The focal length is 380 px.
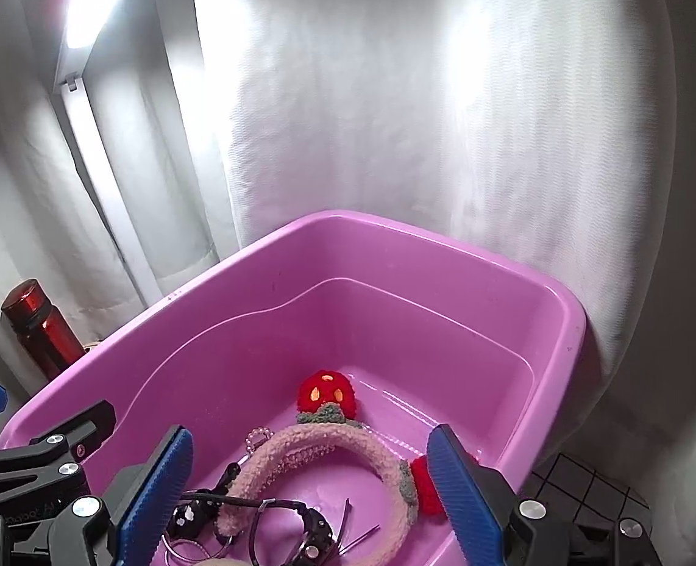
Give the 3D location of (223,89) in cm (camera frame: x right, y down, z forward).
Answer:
(-9.1, -15.6, 25.7)

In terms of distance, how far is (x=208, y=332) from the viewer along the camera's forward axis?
285mm

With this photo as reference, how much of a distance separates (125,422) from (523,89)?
0.36m

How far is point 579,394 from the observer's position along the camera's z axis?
8.87 inches

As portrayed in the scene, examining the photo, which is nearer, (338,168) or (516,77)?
(516,77)

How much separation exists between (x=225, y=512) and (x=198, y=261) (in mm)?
400

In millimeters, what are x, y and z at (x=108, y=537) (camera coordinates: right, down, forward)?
(-52, 54, 55)

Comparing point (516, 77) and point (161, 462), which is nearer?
point (161, 462)

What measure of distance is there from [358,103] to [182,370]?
264 mm

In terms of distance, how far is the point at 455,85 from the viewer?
24.3cm

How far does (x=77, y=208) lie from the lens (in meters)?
0.38

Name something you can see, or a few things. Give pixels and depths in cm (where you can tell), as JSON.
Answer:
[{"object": "black wristwatch", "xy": [302, 543]}, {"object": "red bottle", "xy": [40, 329], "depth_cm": 34.5}, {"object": "pink plastic tub", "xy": [540, 317], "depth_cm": 23.5}]

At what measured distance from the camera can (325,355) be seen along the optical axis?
39.7 centimetres

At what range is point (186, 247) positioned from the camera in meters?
0.53

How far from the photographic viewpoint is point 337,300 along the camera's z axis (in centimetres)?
37.2

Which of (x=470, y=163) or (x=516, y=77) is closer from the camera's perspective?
(x=516, y=77)

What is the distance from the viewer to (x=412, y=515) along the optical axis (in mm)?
253

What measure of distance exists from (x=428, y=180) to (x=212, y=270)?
0.20 m
